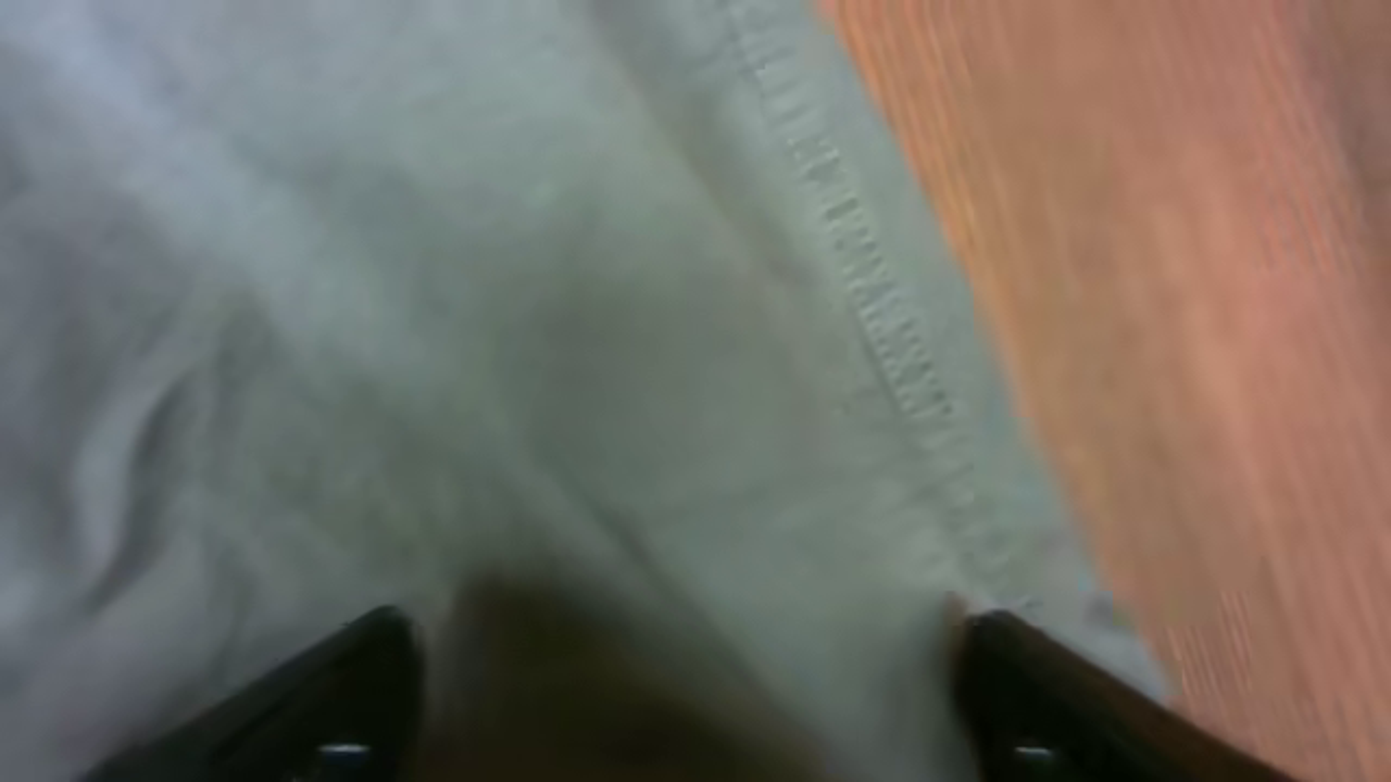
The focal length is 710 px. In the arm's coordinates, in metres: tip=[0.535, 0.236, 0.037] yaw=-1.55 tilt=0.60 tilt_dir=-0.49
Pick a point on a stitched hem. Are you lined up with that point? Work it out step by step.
Stitched hem: at (868, 281)
Spot straight below the gripper: (626, 594)
Offset right in the picture ≈ 0.052 m
Offset up in the picture ≈ 0.063 m
Picture right, in the arm's axes = (cos(yaw), sin(yaw)) = (cos(-1.55), sin(-1.55)) = (0.021, -1.000)
Picture up, in the arm's axes = (-sin(yaw), cos(yaw)) = (1.000, 0.021)
Move = offset right × picture right + offset up × picture up = 0.052 × (0.021, -1.000) + 0.063 × (1.000, 0.021) = (0.064, -0.051) m
Goal = tip + move = (0.535, 0.236) + (0.064, -0.051) = (0.599, 0.185) m
Distance to move = √(0.064² + (-0.051)²) = 0.082 m
Lined up (within 0.02 m)? 0.082 ≥ 0.02, so no
